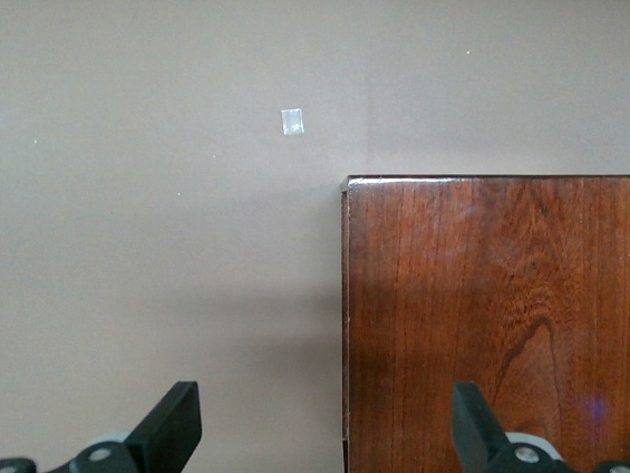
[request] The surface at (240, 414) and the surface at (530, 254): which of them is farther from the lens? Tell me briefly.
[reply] The surface at (240, 414).
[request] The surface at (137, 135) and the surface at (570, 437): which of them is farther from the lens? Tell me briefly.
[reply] The surface at (137, 135).
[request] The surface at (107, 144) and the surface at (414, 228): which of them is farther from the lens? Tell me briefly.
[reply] The surface at (107, 144).
